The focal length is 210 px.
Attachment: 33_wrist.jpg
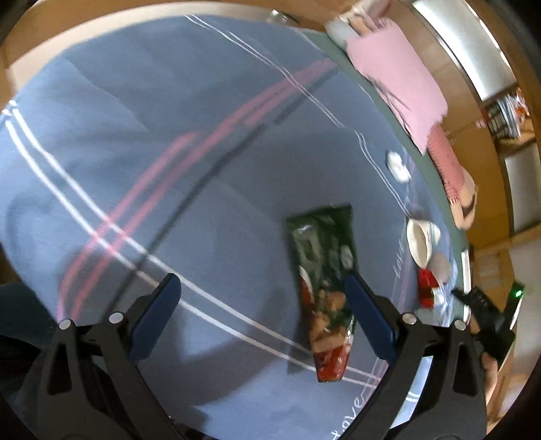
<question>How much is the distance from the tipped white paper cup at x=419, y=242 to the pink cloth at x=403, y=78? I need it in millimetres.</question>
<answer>620 mm</answer>
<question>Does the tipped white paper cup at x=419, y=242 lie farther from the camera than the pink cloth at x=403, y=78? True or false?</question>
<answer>False</answer>
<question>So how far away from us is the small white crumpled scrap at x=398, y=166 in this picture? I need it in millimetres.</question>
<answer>316 mm</answer>
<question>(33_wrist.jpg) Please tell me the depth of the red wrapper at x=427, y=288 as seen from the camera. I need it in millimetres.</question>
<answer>280 mm</answer>
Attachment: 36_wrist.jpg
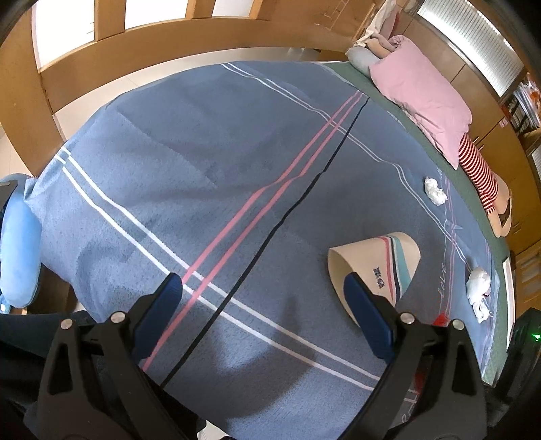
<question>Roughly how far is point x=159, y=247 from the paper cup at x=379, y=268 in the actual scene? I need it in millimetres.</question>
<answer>182 mm</answer>
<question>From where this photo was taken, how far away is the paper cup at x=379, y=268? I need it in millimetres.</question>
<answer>155 mm</answer>
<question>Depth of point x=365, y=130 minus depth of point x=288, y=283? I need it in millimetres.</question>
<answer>165 mm</answer>
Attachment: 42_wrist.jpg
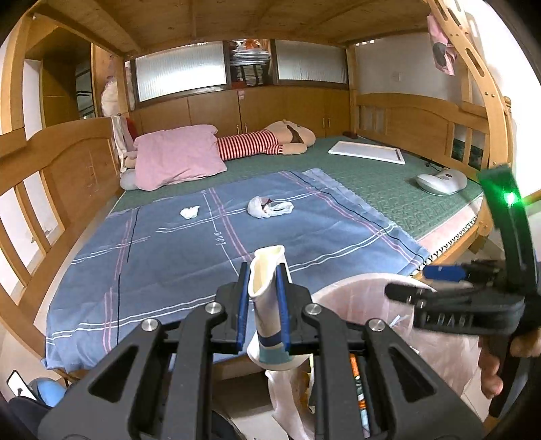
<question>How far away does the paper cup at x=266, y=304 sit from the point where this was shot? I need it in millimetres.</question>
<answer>101 mm</answer>
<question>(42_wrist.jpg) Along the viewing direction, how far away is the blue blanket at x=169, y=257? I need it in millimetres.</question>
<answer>492 mm</answer>
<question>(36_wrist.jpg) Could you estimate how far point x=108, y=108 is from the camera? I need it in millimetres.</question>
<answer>189 mm</answer>
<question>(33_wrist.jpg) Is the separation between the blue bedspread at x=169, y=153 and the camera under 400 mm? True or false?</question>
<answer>True</answer>
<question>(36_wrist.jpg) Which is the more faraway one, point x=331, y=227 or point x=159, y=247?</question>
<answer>Point x=331, y=227</answer>
